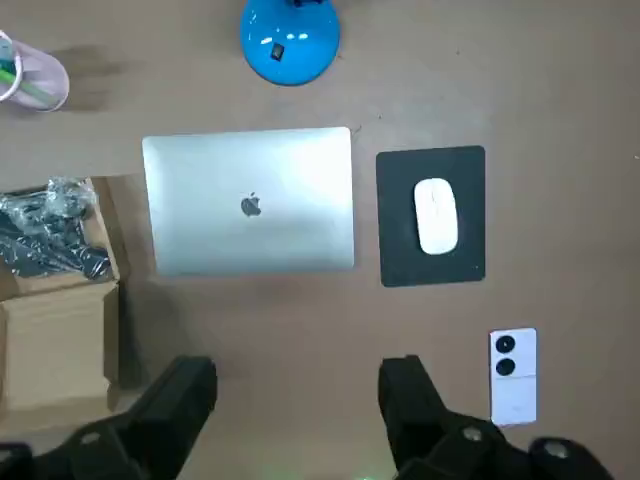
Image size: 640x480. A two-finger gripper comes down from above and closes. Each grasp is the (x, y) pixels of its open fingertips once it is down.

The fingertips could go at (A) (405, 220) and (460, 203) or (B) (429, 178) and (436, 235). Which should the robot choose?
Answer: A

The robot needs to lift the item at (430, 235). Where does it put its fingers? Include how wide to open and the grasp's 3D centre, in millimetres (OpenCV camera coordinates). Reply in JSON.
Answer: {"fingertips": [[408, 221], [458, 213]], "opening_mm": 76, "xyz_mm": [167, -40, 582]}

